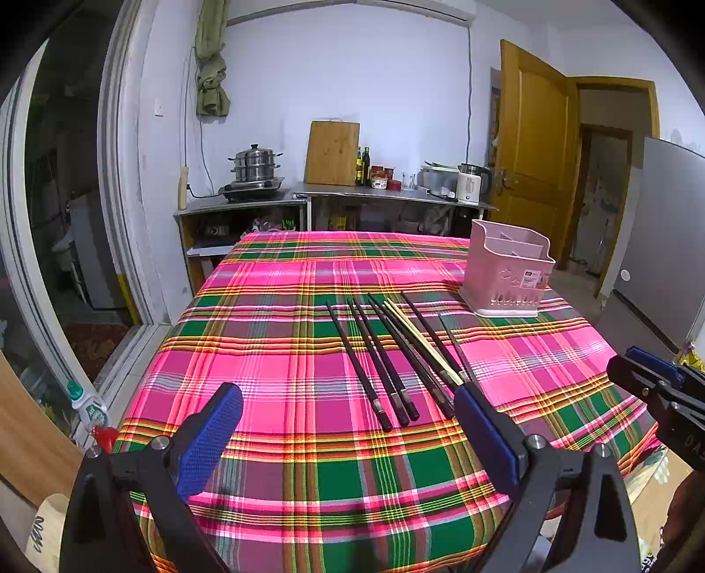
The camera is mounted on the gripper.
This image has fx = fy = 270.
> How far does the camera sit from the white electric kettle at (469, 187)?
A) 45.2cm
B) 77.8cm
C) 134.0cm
C
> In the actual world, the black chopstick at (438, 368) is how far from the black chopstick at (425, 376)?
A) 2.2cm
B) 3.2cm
A
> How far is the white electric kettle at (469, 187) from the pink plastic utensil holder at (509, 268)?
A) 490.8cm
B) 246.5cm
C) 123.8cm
C
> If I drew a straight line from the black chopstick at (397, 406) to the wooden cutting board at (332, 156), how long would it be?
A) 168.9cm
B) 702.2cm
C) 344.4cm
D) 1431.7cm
A
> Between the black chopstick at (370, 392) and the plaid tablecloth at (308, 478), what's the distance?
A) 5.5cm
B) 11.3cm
B
